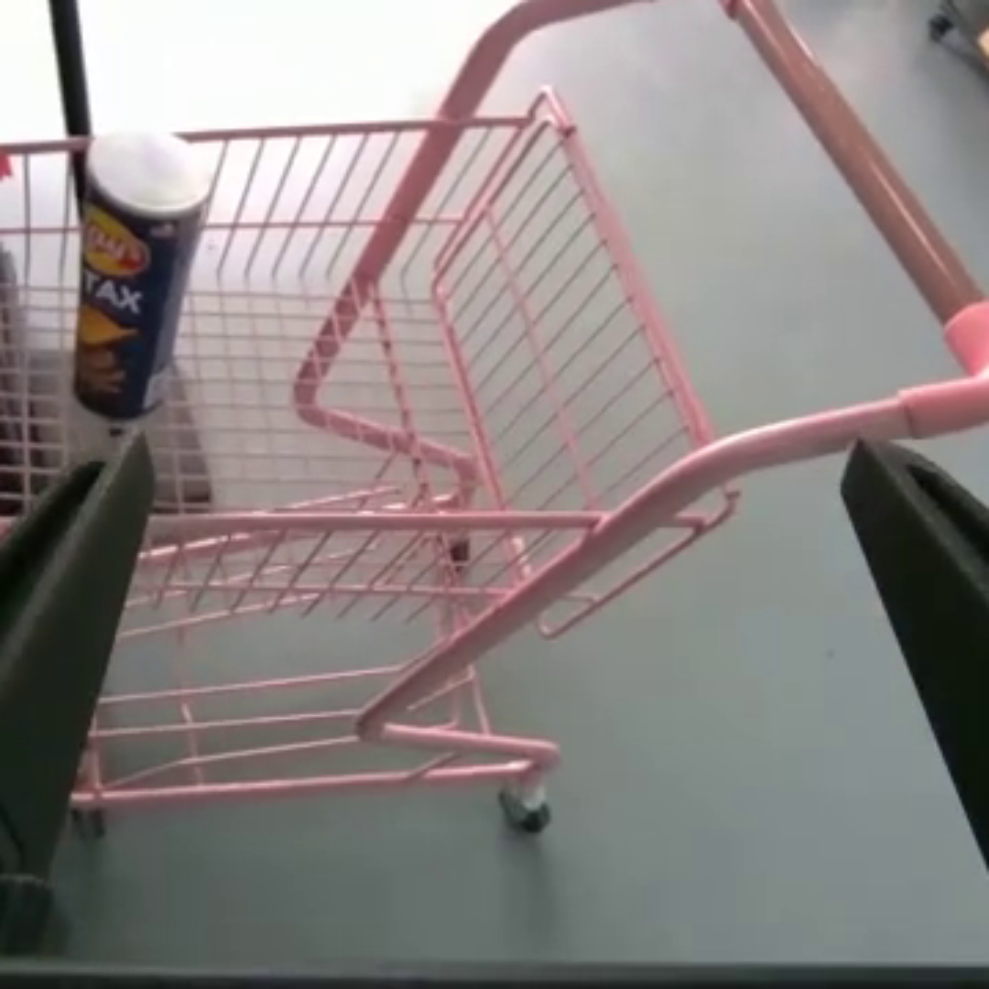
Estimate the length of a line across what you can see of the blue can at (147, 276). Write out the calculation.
Physical size ≈ 6.6 cm
Endpoints: (79, 273), (186, 278)
Size in the image = √((186 - 79)² + (278 - 273)²) = 107 px
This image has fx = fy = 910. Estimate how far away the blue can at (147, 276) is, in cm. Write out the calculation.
Depth = focal length · physical size / size in the image = 910 · 6.6 / 107 = 56.1 cm
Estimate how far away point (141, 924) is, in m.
1.042
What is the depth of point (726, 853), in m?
1.254
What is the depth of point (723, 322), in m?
1.901
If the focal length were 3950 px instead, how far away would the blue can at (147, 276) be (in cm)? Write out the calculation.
Depth = focal length · physical size / size in the image = 3950 · 6.6 / 107 = 243.6 cm
